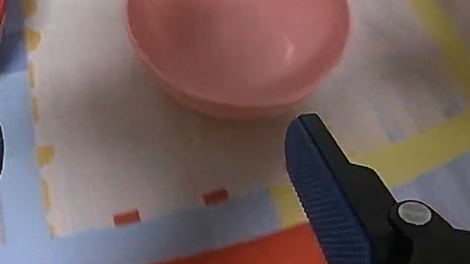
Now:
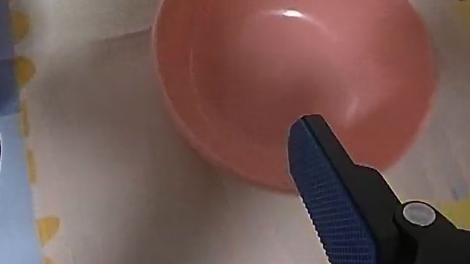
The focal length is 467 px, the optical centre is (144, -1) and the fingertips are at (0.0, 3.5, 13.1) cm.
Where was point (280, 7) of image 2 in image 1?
out of view
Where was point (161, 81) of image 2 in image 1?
[136, 44]
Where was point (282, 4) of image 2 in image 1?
out of view
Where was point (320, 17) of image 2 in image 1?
out of view
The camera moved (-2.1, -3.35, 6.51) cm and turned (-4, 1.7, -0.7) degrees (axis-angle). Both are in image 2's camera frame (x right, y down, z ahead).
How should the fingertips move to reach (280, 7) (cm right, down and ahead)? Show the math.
Match in image 1: out of view, so can't triangulate
Depth by eye ~ 23.0 cm
Right of the camera ~ 6.9 cm
Down from the camera ~ 0.4 cm
Offset = (right, down, depth) - fingertips = (6.9, 0.4, 23.0) - (0.0, 3.5, 13.1) = (6.9, -3.1, 9.9) cm
Would closing now pinch that exact spot? no
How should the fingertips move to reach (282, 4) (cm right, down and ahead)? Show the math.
Match in image 1: out of view, so can't triangulate
Depth by eye ~ 22.9 cm
Right of the camera ~ 7.0 cm
Down from the camera ~ 0.3 cm
Offset = (right, down, depth) - fingertips = (7.0, 0.3, 22.9) - (0.0, 3.5, 13.1) = (7.0, -3.2, 9.8) cm
Would closing now pinch that exact spot? no
